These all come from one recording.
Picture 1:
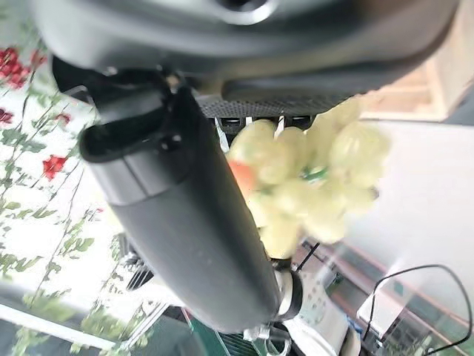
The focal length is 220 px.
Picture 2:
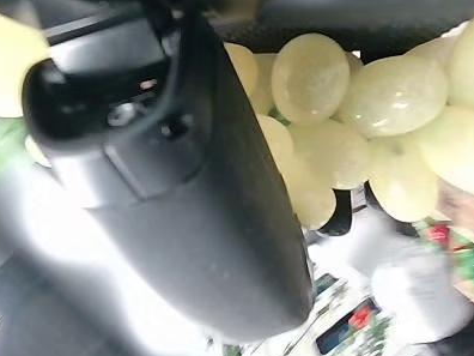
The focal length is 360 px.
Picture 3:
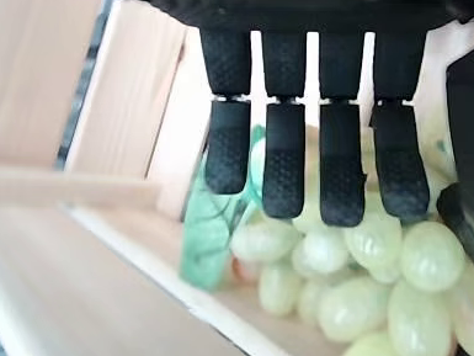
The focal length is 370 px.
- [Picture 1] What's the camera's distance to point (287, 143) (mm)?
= 127
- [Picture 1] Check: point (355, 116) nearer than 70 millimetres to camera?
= nope
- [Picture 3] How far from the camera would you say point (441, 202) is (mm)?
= 113
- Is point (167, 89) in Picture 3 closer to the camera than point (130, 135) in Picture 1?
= nope
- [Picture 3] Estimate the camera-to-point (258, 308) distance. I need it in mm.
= 156
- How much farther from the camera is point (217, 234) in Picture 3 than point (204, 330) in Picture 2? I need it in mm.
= 100
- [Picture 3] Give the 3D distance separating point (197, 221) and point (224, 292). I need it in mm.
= 39
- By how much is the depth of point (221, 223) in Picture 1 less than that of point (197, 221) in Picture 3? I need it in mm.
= 119
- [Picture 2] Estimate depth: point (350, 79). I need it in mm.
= 92
